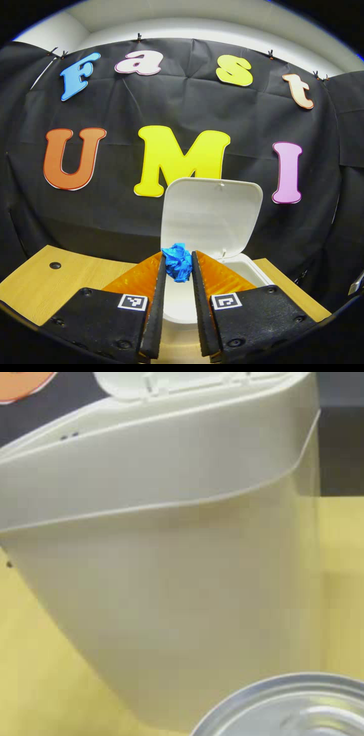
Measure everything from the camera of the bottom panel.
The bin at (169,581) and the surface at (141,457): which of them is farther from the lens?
It would be the bin at (169,581).
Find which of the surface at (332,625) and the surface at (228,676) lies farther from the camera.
The surface at (332,625), by depth.
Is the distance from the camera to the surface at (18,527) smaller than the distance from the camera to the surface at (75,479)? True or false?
false
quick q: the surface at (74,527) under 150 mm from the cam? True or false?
false
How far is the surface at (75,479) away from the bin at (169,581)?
approx 75 mm
